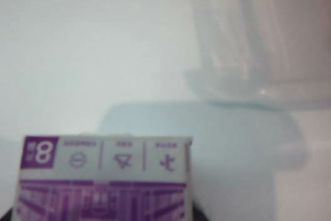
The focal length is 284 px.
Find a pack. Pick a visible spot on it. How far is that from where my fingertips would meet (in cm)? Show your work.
Where the fingertips would meet: pixel (107, 202), depth ≈ 9.5 cm
Pack: pixel (103, 184), depth ≈ 8.3 cm
Forward = object depth − fingertip depth = 8.3 − 9.5 = -1.2 cm
Right of the fingertips ≈ 0.0 cm
Down from the fingertips ≈ -1.0 cm
Total distance = √(forward² + right² + down²) = √((-1.2)² + 0.0² + (-1.0)²) = 1.6 cm
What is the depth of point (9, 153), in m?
0.117
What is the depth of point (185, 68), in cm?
13.0
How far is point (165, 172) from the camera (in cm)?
8.3
